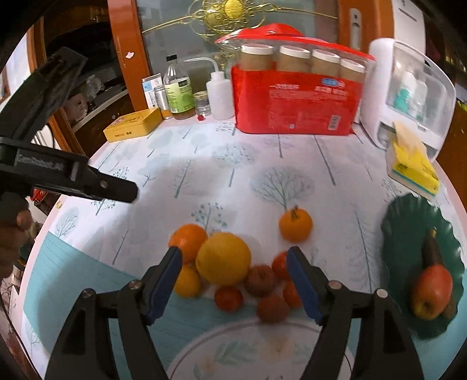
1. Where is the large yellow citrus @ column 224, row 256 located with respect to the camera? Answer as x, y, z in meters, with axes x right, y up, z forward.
(-0.008, -0.048, 0.152)
